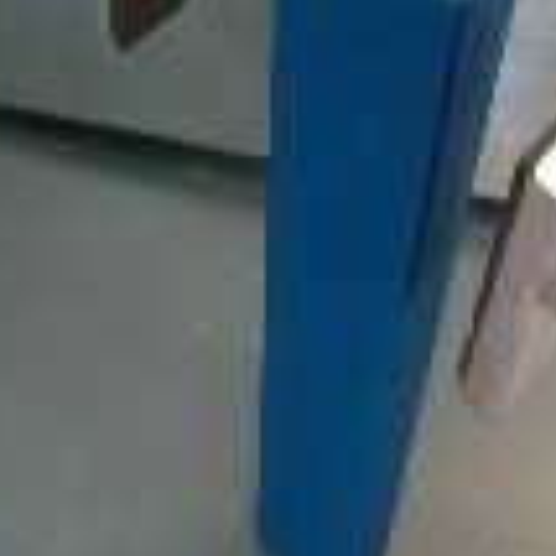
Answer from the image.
I'd like the distance from the camera to the spot at pixel [309, 168]. (in centimeters)
14.3
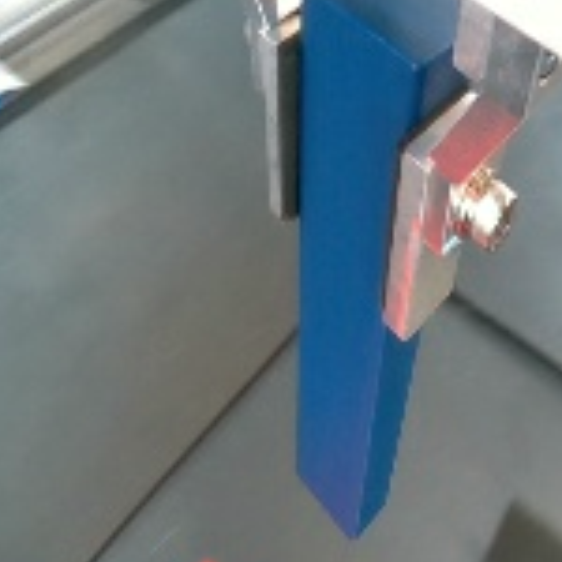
I'd like the distance from the camera to the spot at pixel [443, 219]. (in centimeters)
11.4
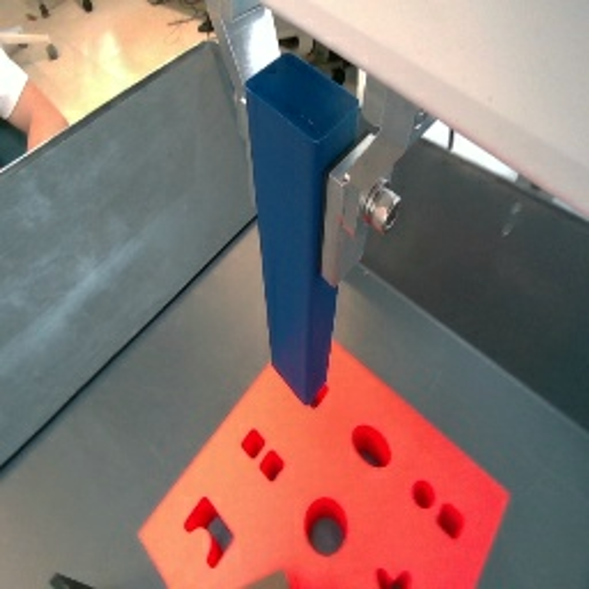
I'd like the distance from the camera to the spot at pixel [150, 491]. (in centimeters)
38.2
